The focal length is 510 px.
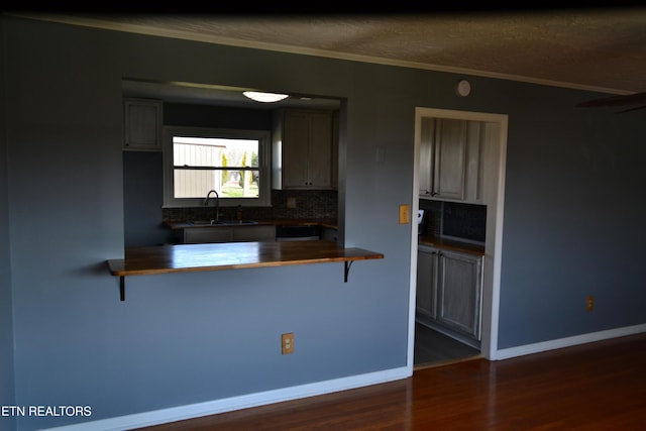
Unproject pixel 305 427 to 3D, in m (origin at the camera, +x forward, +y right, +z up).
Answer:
(2.90, -0.10, -1.20)

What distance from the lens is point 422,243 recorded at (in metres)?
4.78

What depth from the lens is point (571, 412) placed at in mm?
3154

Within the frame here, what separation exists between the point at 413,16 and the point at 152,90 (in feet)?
10.6

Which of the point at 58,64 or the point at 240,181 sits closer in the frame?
the point at 58,64

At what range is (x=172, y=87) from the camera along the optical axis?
4578 millimetres

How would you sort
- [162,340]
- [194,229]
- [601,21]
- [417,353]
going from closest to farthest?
[601,21] < [162,340] < [417,353] < [194,229]

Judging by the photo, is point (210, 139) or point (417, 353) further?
point (210, 139)

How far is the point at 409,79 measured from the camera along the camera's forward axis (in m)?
3.50

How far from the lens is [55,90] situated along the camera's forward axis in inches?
102

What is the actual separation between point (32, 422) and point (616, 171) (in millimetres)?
4679

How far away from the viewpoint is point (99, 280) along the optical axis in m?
2.73

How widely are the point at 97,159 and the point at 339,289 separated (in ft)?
5.44

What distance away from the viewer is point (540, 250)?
13.6 feet

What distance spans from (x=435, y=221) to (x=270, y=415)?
2866mm

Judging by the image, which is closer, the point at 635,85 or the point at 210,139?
the point at 635,85

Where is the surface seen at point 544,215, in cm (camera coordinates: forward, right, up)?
(414, 179, 0)

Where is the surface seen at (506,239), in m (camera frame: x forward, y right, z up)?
(3.98, 1.43, -0.19)

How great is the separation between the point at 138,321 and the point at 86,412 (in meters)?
0.54

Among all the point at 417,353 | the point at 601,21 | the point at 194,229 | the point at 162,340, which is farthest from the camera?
the point at 194,229

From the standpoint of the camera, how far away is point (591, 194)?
434 cm

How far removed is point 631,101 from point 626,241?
2.69m

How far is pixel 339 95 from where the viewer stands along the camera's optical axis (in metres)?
3.28
